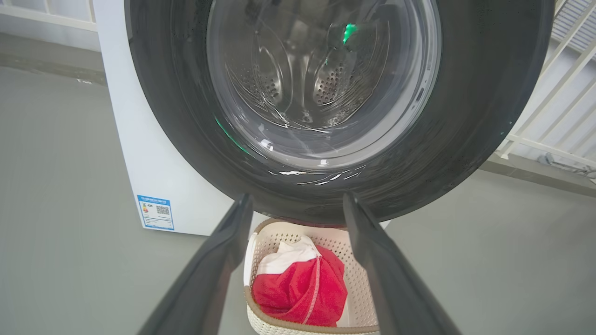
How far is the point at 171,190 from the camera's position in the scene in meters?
0.46

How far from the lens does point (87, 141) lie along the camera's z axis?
723 millimetres

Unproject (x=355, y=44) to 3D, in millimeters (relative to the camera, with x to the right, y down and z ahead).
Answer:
(87, -177, 339)

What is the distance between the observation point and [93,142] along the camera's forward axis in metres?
0.72

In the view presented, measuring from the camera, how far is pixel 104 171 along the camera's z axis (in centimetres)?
64.4

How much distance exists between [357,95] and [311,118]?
89 millimetres

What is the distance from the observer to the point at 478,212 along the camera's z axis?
95.2 cm

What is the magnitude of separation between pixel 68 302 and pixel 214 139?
1.370 feet

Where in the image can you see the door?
[465, 116]

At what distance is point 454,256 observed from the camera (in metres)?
0.71

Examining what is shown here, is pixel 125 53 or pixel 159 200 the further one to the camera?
pixel 159 200

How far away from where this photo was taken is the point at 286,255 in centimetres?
46.4

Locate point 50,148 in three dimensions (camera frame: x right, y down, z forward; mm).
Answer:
(-768, -38, 659)

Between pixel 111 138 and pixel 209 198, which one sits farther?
pixel 111 138

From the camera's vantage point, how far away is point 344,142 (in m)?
0.42

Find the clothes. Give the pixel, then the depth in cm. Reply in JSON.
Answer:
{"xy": [298, 288], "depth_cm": 39.5}

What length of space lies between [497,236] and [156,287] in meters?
1.15

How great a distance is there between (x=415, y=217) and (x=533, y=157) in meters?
1.31

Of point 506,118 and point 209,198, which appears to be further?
point 209,198
